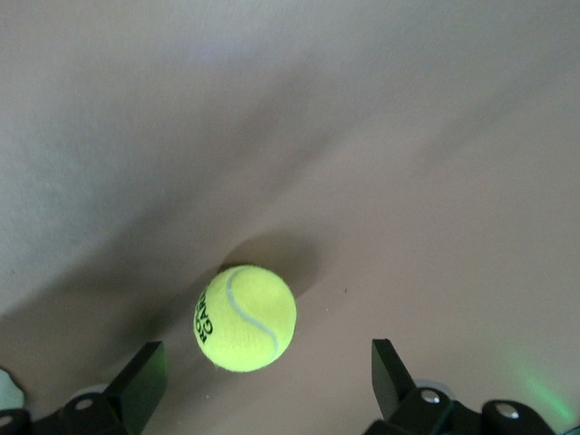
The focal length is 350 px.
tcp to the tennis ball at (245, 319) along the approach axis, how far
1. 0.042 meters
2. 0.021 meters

1. 0.042 meters

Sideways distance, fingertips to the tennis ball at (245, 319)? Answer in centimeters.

1.6 centimeters left

